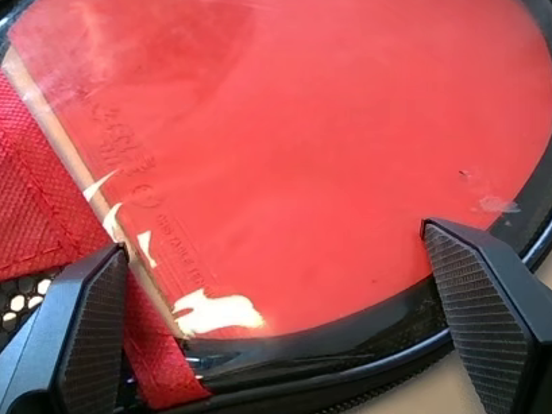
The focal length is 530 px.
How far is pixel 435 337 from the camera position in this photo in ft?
0.396

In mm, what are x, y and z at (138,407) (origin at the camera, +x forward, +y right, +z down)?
(117, -31, 45)

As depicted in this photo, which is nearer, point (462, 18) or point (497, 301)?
point (497, 301)

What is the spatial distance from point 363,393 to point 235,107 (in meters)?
0.081

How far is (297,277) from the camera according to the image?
0.419 ft

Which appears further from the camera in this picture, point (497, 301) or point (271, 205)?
point (271, 205)

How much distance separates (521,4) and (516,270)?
0.106 meters

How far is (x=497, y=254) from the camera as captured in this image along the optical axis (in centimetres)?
9.9

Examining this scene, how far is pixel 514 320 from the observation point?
8.3 cm

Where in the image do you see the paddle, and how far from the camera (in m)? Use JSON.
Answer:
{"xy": [300, 112], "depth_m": 0.146}

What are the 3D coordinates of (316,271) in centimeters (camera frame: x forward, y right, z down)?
(12.8, 1.0, 1.6)

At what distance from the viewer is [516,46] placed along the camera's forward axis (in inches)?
6.19

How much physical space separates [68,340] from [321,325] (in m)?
0.060

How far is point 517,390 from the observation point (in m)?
0.082

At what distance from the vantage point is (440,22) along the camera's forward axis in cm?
16.0

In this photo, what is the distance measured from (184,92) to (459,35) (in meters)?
0.083

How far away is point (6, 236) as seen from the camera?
0.438 ft
